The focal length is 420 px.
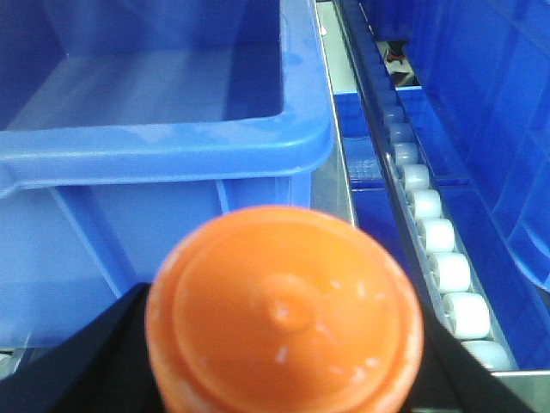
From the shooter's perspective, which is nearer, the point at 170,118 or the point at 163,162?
the point at 163,162

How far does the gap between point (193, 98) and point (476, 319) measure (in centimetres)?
35.1

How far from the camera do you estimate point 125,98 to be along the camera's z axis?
488 millimetres

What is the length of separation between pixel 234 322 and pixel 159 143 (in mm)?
96

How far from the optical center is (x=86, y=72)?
0.542 m

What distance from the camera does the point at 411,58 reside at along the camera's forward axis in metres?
0.554

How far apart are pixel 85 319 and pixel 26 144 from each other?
13.0cm

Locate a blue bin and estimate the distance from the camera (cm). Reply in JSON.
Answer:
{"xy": [172, 138], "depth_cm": 15.7}

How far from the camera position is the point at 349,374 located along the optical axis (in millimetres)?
68

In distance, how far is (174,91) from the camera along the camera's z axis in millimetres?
496

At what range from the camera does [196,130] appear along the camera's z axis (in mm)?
159

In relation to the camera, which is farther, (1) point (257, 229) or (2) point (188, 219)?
(2) point (188, 219)

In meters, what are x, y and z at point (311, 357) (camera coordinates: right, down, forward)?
(0.008, 0.028, 0.070)

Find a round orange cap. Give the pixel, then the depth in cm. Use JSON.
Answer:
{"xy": [284, 302], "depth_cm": 7.5}

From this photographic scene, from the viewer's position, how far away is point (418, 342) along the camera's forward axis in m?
0.075

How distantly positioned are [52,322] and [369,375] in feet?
0.781

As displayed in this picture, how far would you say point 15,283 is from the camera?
0.225 meters

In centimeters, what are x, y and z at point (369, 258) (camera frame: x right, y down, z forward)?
(2.0, 1.4, 8.3)

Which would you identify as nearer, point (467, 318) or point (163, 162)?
point (163, 162)
